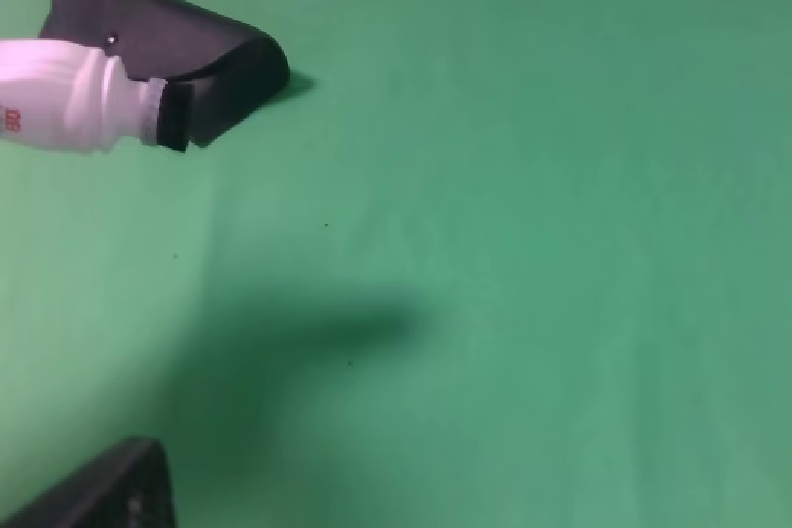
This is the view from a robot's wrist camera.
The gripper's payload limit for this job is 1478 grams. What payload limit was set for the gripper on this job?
The gripper's payload limit is 1478 grams.
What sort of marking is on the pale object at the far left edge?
Small red printed marking
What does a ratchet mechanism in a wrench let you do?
Turn fasteners without repositioning the wrench
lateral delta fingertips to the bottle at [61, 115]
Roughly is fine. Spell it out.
left sixteen centimetres
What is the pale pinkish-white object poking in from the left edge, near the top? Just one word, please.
Bottle
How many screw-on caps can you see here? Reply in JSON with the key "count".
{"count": 1}
